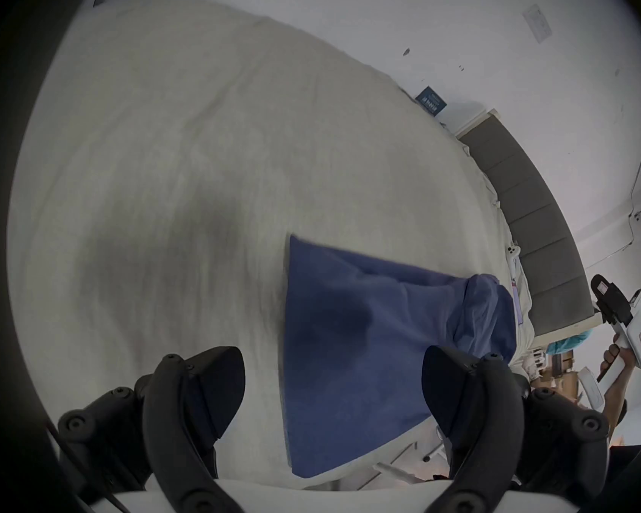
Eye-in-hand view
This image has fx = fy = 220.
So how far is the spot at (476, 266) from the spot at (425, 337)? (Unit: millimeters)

290 mm

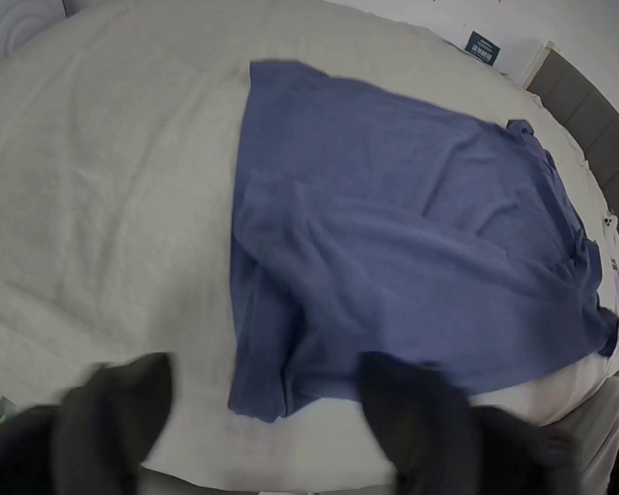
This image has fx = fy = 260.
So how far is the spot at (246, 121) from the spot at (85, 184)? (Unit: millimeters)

157 mm

